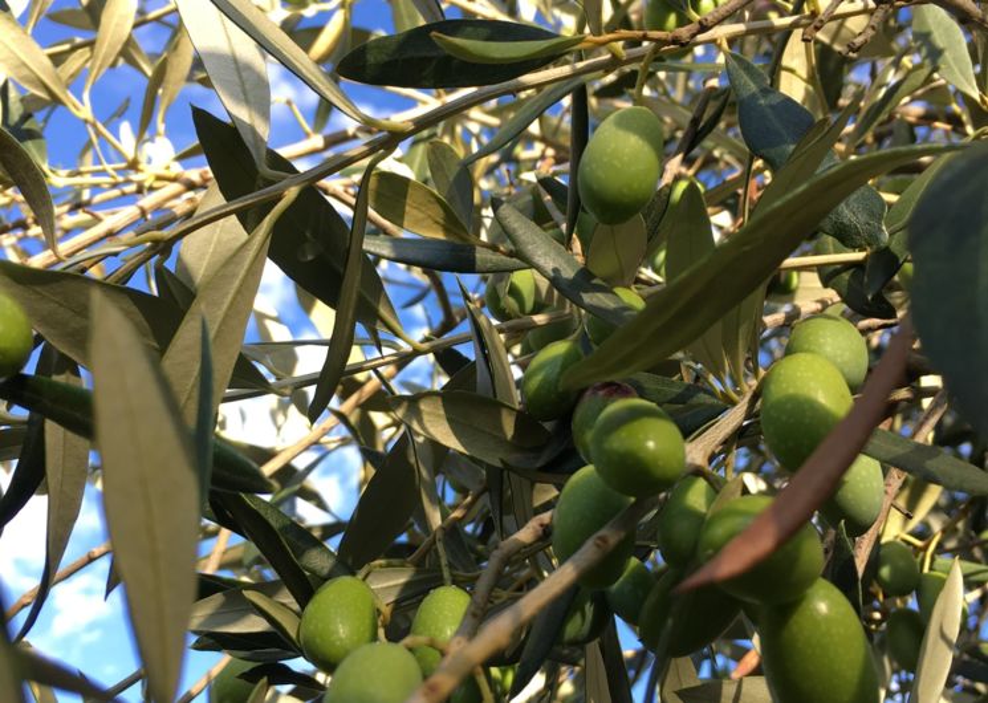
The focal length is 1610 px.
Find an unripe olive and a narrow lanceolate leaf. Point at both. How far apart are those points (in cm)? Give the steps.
Unripe olive: pixel (586, 520), depth ≈ 27.4 cm
Narrow lanceolate leaf: pixel (731, 272), depth ≈ 25.2 cm
Offset across the image ≈ 4.6 cm
Depth offset = 27.4 - 25.2 = 2.2 cm
Straight-line distance = sqrt(offset across the image^2 + depth offset^2) = sqrt(4.6^2 + 2.2^2) = 5.1 cm
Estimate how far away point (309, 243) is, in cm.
36.1
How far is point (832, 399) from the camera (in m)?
0.271
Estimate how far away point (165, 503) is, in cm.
21.4
